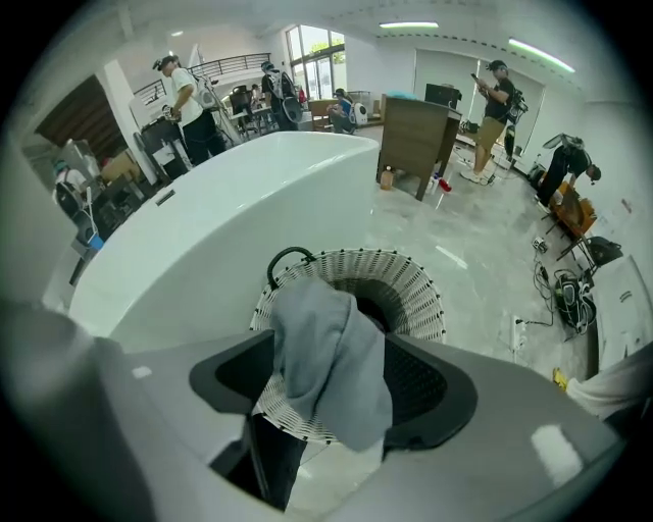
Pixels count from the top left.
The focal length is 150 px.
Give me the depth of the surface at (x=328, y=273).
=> 43.3cm
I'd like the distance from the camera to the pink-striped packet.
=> The camera can't see the pink-striped packet from here.
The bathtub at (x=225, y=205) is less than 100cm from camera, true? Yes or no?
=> yes
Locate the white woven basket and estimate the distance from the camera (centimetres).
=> (x=414, y=285), 37.2cm
